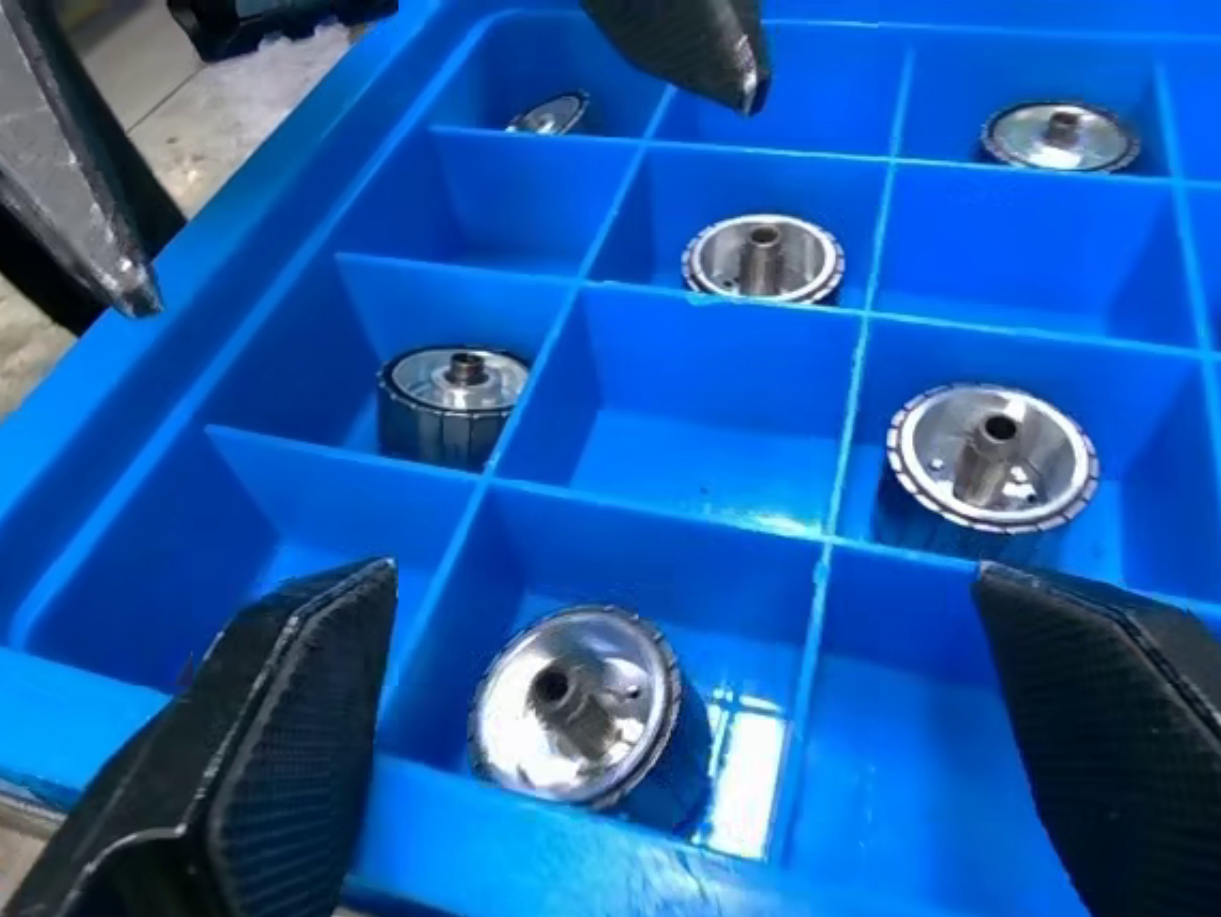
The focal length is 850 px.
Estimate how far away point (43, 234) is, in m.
0.09
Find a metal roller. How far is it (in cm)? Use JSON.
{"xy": [992, 470], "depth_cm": 13.6}
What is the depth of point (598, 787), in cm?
10.9
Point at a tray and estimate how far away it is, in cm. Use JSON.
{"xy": [101, 598], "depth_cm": 12.3}
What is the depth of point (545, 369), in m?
0.15
